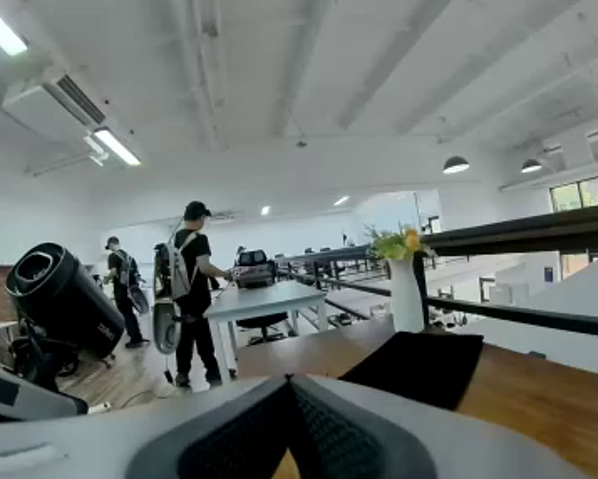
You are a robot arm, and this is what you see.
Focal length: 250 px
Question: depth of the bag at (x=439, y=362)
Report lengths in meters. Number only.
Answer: 0.54

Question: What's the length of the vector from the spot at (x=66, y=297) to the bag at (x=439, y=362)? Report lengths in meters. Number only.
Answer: 0.71

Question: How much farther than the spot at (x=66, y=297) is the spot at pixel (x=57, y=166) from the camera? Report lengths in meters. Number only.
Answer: 3.56

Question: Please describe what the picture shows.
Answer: The picture shows a bright indoor space with white walls and ceiling, where people in dark clothing stand near a white table, with a vase of flowers on a wooden surface in the foreground.

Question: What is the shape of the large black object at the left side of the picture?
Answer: Roughly cylindrical

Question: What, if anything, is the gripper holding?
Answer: Nothing visible

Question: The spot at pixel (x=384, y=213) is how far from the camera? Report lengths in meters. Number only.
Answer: 5.62

